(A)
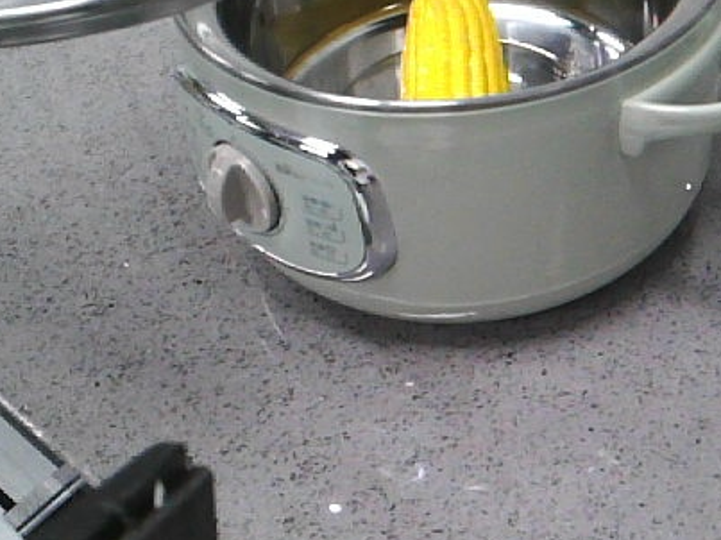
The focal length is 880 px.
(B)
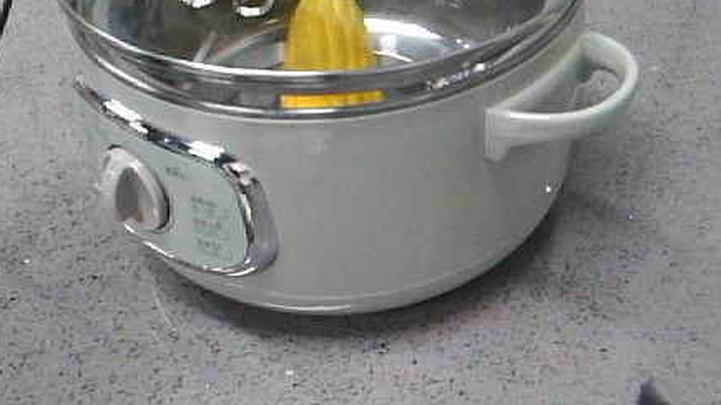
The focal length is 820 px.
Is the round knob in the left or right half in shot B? left
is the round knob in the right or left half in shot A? left
